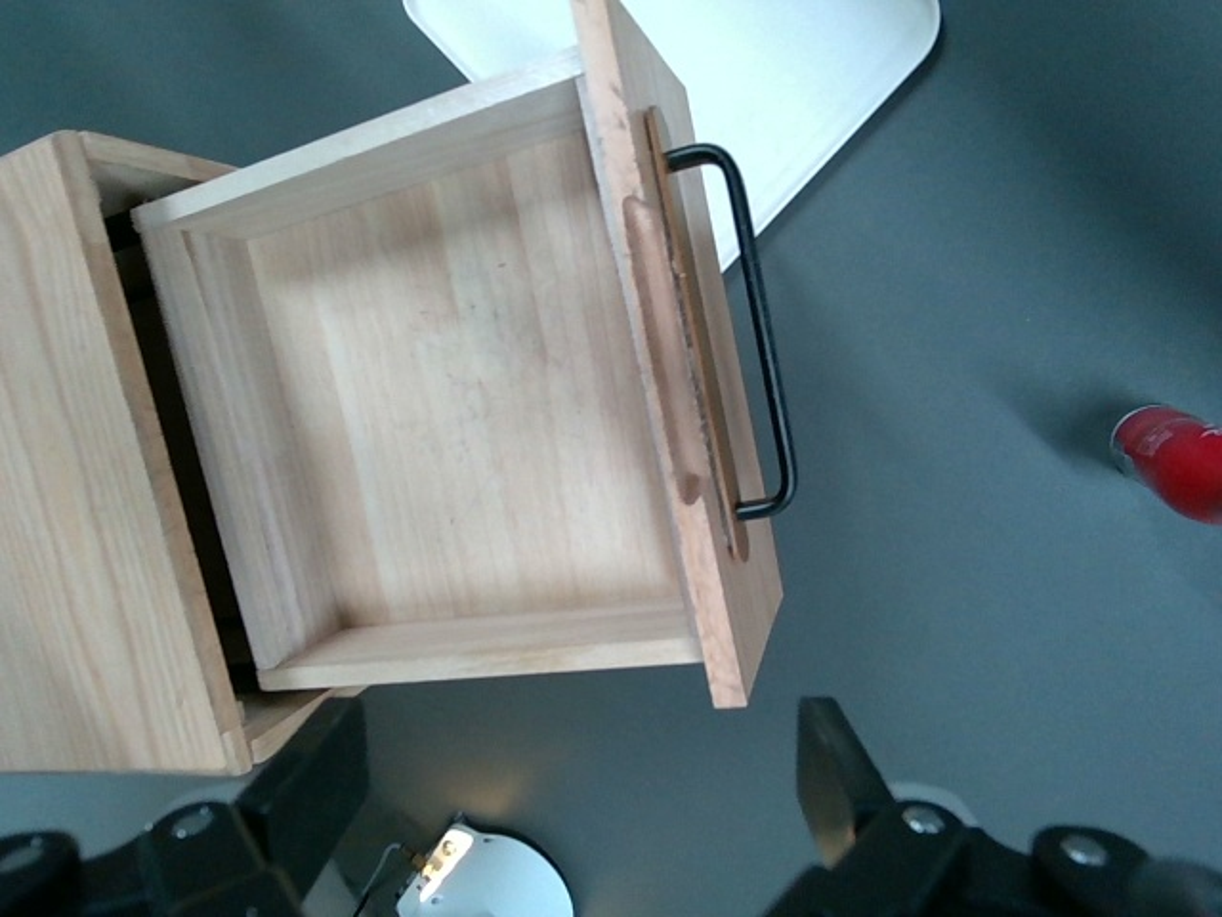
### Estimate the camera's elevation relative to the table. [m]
0.594 m

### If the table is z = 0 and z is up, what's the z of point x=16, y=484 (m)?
0.339 m

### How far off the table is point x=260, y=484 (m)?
0.249 m

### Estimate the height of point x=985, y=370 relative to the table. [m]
0.000 m

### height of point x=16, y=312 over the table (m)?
0.338 m

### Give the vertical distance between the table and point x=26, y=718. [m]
0.340 m

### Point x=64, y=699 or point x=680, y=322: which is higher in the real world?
Point x=64, y=699

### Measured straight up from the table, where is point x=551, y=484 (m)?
0.203 m

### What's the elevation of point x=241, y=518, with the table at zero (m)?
0.269 m

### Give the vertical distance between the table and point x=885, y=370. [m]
0.000 m

